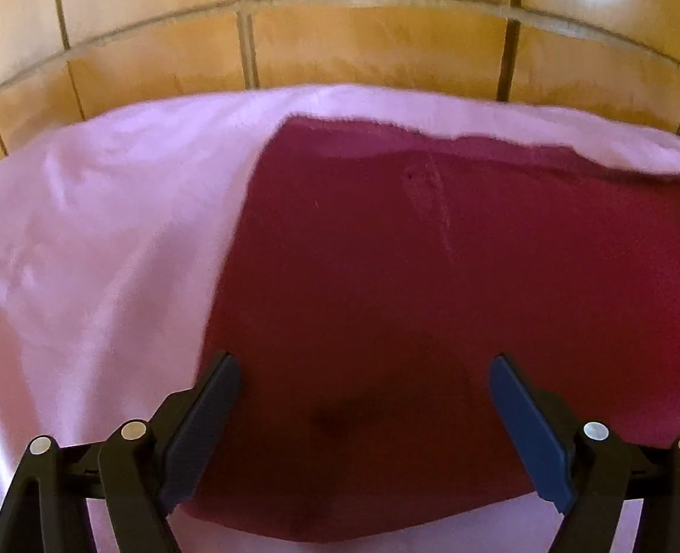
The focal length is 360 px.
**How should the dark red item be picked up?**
Pinch a raised fold or edge gently and lift it slowly.

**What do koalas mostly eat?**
Koalas mostly eat eucalyptus leaves.

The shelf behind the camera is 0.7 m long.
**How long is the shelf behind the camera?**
0.7 m

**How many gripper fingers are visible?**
There are two gripper fingers visible.

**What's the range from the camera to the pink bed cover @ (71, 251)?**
26.1 centimeters

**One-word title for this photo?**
Fabric

